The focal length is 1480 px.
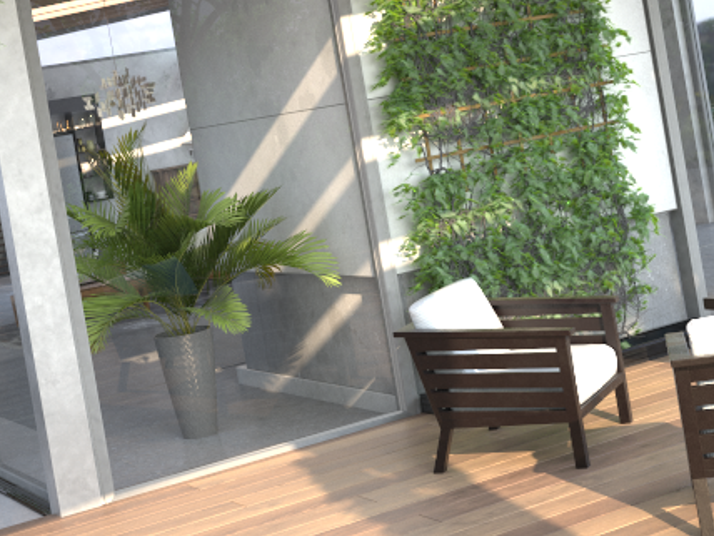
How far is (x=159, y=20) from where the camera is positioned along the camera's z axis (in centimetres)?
724

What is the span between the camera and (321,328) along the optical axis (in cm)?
772

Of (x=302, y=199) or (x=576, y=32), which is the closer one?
(x=302, y=199)

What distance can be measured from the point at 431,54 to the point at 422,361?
1.95 meters

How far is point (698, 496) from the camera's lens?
17.4 ft

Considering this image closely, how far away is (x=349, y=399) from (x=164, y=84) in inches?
75.4

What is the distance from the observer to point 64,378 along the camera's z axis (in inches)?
274

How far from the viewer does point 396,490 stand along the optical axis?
654 cm

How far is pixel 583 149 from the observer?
821 cm

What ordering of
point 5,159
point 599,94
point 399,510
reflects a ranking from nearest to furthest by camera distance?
point 399,510, point 5,159, point 599,94

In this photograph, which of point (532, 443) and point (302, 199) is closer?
point (532, 443)

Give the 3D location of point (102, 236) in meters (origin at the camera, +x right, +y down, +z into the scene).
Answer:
(-1.23, -0.15, 7.11)

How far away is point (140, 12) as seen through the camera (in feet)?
23.6

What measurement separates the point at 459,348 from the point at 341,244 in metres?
1.40

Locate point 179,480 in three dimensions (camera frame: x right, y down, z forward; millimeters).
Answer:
(-870, 1029, 7295)

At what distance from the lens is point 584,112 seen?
847 cm

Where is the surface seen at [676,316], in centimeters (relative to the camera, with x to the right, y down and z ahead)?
(188, 28, 897)

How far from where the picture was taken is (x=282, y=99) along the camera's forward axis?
7589 mm

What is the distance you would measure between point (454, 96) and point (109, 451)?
2600 mm

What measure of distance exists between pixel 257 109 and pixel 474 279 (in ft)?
4.73

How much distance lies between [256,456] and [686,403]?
285cm

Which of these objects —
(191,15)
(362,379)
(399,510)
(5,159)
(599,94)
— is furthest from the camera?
(599,94)
